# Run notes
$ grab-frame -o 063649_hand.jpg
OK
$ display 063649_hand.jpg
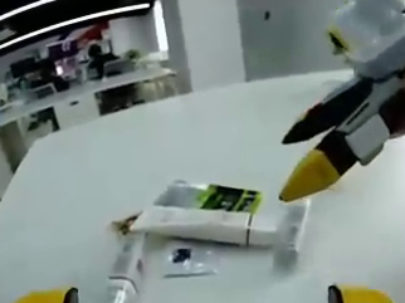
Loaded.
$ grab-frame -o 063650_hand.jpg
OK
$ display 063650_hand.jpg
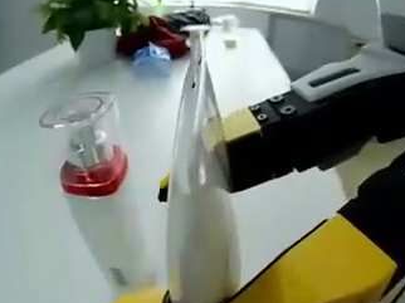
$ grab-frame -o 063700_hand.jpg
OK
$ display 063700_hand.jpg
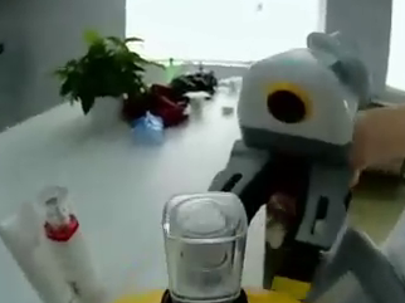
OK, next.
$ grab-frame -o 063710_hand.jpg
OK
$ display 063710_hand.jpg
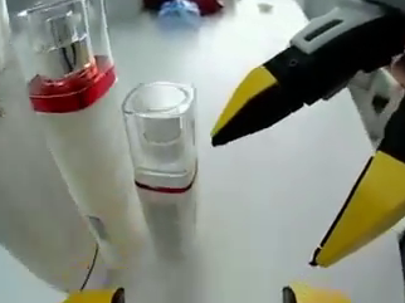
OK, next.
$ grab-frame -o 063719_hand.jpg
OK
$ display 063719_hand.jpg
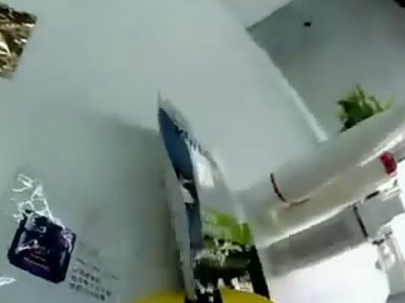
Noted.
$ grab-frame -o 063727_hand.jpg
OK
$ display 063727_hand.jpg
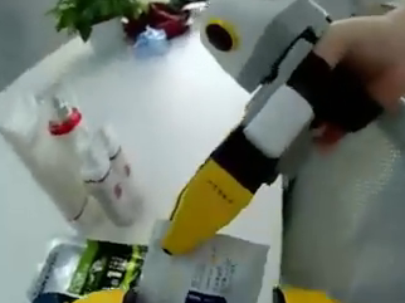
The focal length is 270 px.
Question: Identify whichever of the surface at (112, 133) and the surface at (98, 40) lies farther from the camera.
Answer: The surface at (98, 40).

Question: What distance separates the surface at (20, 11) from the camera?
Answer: ~2030mm.

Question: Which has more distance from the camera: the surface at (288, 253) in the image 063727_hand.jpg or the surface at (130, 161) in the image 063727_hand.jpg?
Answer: The surface at (130, 161) in the image 063727_hand.jpg.

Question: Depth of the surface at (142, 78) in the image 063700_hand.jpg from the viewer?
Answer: ~984mm.

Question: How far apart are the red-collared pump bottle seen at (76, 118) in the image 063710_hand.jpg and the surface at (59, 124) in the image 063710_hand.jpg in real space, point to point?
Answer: ~8mm.

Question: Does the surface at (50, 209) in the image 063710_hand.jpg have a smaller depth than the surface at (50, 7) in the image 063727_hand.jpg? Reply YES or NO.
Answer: YES.

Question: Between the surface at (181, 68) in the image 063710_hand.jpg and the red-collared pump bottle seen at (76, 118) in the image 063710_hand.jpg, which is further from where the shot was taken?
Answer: The surface at (181, 68) in the image 063710_hand.jpg.

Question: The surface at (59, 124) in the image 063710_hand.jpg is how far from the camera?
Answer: ~102mm.

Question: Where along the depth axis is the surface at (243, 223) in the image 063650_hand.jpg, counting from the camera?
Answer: ~279mm.

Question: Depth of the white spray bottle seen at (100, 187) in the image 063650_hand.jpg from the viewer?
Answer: ~139mm.

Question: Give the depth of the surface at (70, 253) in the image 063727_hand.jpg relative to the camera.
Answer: ~277mm.

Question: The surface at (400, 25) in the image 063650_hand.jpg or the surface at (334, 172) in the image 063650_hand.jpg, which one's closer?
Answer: The surface at (400, 25) in the image 063650_hand.jpg.

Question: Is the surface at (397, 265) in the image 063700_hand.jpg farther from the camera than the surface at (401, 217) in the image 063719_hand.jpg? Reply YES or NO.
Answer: YES.

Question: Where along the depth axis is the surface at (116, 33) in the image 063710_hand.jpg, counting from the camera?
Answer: ~602mm.

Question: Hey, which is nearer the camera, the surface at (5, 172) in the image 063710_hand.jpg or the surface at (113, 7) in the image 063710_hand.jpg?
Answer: The surface at (5, 172) in the image 063710_hand.jpg.

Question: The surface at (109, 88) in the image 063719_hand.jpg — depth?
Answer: ~160mm.

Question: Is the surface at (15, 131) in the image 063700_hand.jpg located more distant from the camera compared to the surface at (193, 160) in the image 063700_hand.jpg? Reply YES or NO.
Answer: YES.

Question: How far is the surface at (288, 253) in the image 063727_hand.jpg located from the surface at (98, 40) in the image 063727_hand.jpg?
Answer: ~932mm.

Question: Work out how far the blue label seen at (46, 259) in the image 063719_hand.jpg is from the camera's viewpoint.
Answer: ~79mm.

